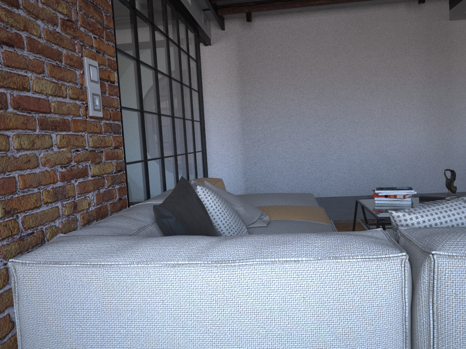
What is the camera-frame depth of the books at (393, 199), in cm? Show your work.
Opposite edges: (374, 198), (411, 199)
Physical span parallel to the image plane ≈ 27.2 cm
Span in pixels = √((411 - 374)² + (199 - 198)²) = 37 px
Focal length ≈ 400 px
Distance = focal length · physical span / span in pixels = 400 · 27.2 / 37 = 294.1 cm
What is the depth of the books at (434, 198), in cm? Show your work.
Opposite edges: (419, 196), (447, 196)
Physical span parallel to the image plane ≈ 20.7 cm
Span in pixels = 447 - 419 = 28 px
Distance = focal length · physical span / span in pixels = 400 · 20.7 / 28 = 295.7 cm
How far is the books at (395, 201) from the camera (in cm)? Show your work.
Opposite edges: (374, 200), (411, 201)
Physical span parallel to the image plane ≈ 27.5 cm
Span in pixels = √((411 - 374)² + (201 - 200)²) = 37 px
Distance = focal length · physical span / span in pixels = 400 · 27.5 / 37 = 297.3 cm
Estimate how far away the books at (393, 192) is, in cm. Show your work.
Opposite edges: (374, 193), (416, 192)
Physical span parallel to the image plane ≈ 30.8 cm
Span in pixels = √((416 - 374)² + (193 - 192)²) = 42 px
Distance = focal length · physical span / span in pixels = 400 · 30.8 / 42 = 293.3 cm
